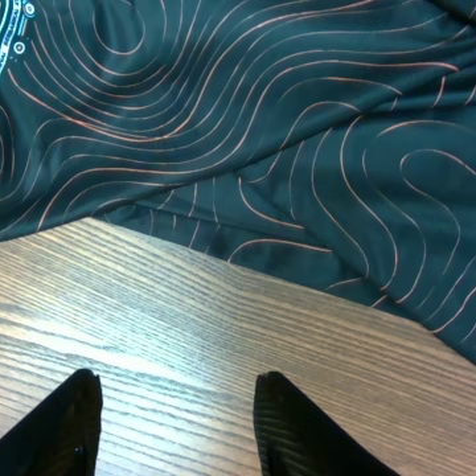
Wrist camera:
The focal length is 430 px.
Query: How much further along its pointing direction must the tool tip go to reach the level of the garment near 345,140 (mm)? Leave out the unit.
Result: 176
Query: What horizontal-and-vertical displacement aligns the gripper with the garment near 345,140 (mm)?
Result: right 96, then up 19
